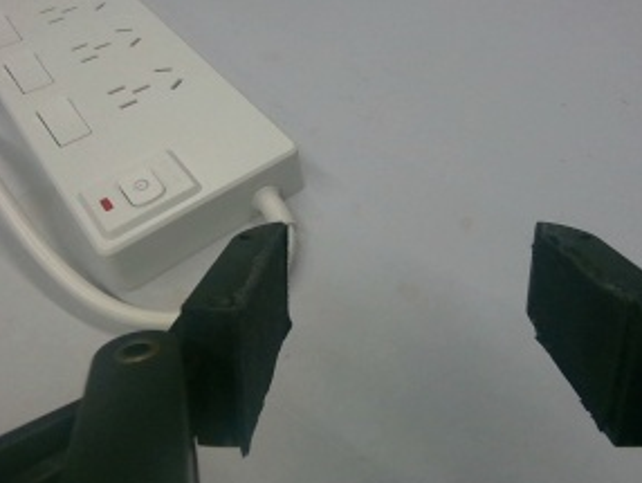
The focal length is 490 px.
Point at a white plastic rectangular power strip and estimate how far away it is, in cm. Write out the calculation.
Pixel: (156, 144)
Endpoints: (32, 150), (203, 60)
Size in the image = √((203 − 32)² + (150 − 60)²) = 193 px
Physical size ≈ 8.3 cm
Distance from the camera = focal length × physical size / size in the image = 490 × 8.3 / 193 = 21.1 cm
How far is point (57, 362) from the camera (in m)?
0.169
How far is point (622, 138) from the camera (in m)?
0.246
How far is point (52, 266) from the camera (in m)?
0.176
